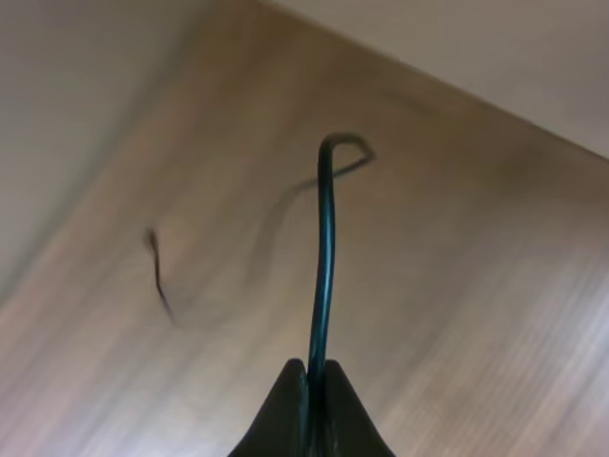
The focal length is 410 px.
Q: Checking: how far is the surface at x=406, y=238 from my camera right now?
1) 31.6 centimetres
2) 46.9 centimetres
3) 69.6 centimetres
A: 2) 46.9 centimetres
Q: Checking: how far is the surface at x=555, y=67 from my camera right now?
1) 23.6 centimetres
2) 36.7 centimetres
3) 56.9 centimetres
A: 2) 36.7 centimetres
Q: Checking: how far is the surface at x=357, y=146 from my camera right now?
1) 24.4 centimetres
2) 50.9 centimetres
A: 2) 50.9 centimetres
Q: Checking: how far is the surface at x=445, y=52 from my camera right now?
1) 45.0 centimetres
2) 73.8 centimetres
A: 1) 45.0 centimetres
